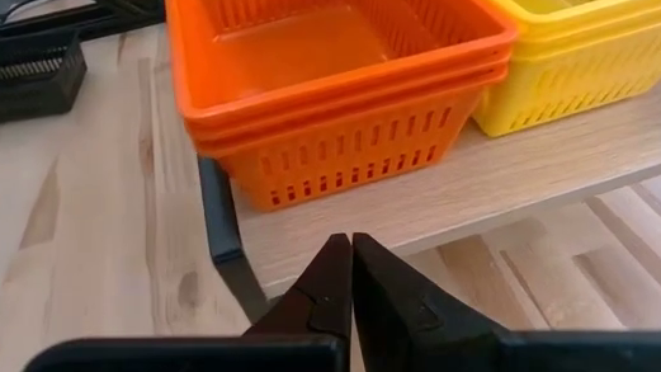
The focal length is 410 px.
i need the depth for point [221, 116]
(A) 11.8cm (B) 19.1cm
(A)
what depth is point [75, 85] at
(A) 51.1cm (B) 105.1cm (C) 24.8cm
(A)
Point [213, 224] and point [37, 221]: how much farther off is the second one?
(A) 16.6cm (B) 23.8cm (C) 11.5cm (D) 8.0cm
(B)
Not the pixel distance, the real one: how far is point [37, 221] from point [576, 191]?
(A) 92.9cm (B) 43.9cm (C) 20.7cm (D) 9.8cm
(B)
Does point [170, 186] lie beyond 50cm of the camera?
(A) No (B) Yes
(A)
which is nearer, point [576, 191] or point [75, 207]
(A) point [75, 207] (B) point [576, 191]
(B)
